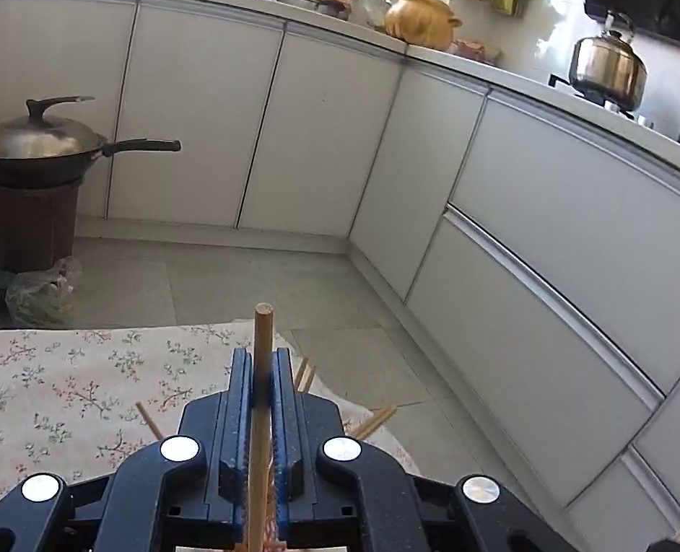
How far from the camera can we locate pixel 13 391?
0.402 metres

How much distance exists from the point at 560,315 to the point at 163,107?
107.2cm

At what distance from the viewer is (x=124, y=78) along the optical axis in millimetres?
954

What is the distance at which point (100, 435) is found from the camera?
1.359 ft

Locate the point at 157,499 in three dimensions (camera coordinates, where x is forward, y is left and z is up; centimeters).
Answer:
(6.3, 2.9, -3.8)

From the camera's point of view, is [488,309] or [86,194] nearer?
[488,309]

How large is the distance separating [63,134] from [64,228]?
0.228 metres

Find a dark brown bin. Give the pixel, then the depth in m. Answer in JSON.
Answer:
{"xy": [34, 223], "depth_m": 0.804}

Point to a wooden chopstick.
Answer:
(263, 331)

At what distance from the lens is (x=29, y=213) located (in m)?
0.784

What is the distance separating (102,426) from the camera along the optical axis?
16.72 inches

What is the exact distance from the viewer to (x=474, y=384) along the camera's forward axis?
3.376 ft

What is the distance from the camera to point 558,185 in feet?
2.718

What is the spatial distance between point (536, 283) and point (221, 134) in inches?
35.27

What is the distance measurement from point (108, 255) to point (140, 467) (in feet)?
4.129

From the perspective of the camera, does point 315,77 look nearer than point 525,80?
No

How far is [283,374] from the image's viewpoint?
11.0 centimetres

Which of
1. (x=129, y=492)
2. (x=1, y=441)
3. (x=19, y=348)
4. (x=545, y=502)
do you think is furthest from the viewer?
(x=545, y=502)

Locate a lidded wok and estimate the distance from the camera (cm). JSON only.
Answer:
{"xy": [41, 140], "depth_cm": 72.7}

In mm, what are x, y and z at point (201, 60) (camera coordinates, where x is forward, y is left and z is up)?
(1021, 345, 564)
